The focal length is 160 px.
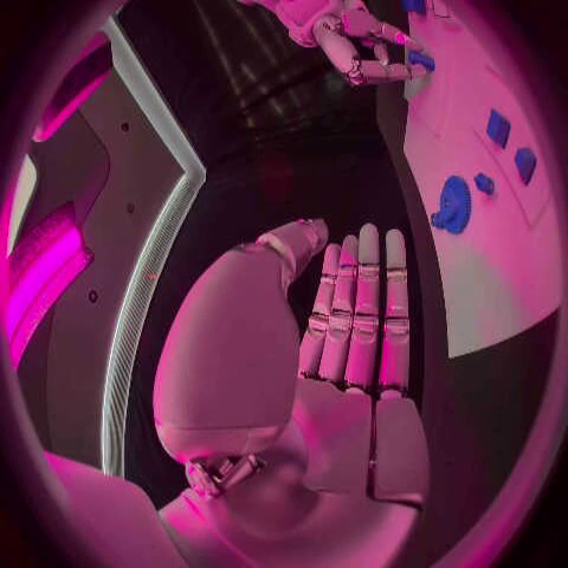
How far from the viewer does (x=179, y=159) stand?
48.31 inches

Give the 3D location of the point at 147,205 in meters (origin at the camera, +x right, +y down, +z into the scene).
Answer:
(-1.311, -0.599, 1.113)

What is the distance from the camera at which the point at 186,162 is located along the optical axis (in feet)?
4.27

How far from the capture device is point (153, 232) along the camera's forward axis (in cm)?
121.1

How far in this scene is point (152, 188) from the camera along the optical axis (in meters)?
1.11

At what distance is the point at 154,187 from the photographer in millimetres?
1127

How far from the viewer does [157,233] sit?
1.24 meters

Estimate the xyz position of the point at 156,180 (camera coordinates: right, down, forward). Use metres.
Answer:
(-1.240, -0.801, 1.123)

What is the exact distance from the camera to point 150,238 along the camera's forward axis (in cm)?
120.0

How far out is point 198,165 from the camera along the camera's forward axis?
1.42 metres

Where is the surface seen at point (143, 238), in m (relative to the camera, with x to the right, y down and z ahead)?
(-1.367, -0.351, 1.164)

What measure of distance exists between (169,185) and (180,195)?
0.488 ft

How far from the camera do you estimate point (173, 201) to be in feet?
4.29
